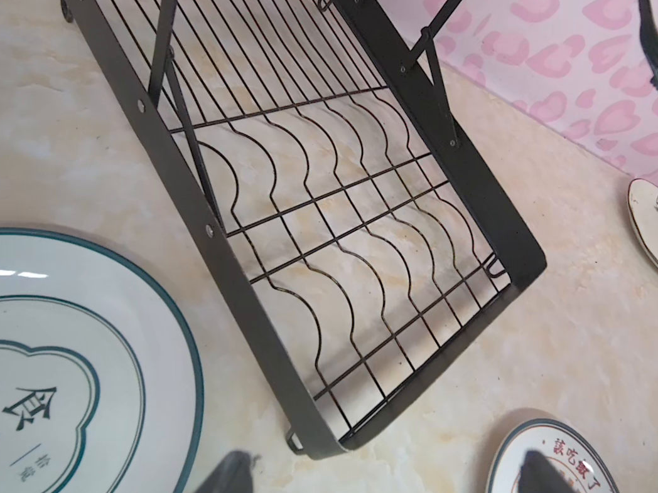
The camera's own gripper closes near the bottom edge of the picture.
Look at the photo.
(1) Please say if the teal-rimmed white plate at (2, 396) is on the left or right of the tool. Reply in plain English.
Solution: Compared with the jaws, the teal-rimmed white plate at (2, 396) is off to the left.
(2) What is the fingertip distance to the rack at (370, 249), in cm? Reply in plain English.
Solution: The Euclidean distance from the gripper fingertips to the rack at (370, 249) is 28.2 cm.
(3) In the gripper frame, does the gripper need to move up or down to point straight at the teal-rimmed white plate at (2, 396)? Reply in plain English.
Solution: For pointing at the teal-rimmed white plate at (2, 396), the required vertical shift in the end effector's frame is down.
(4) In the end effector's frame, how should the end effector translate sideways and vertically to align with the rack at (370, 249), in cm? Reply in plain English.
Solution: The in-plane displacement from the gripper axis to the rack at (370, 249) amounts to 0.6 cm to the left and 9.0 cm down.
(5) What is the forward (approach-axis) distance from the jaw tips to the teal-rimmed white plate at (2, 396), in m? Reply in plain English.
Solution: For the fingertips to be even with the teal-rimmed white plate at (2, 396), the arm must advance 0.108 m.
